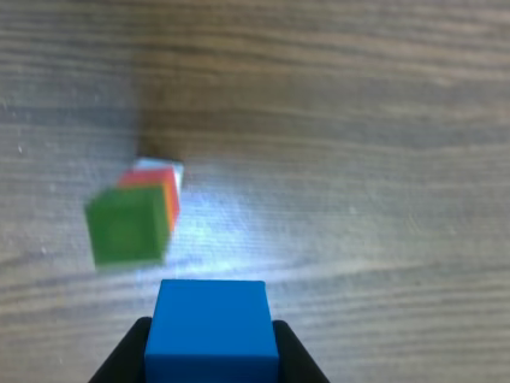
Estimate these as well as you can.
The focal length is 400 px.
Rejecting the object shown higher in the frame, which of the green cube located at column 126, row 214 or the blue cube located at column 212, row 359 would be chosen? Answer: the blue cube
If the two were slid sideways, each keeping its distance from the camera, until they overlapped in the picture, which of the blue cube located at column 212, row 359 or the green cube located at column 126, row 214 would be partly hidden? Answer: the green cube
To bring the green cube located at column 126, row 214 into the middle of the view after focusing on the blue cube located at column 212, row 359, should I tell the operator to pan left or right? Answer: left
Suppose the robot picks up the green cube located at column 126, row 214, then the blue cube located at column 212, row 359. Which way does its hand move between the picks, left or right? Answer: right
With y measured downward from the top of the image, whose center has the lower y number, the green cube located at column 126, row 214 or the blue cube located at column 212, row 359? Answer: the green cube
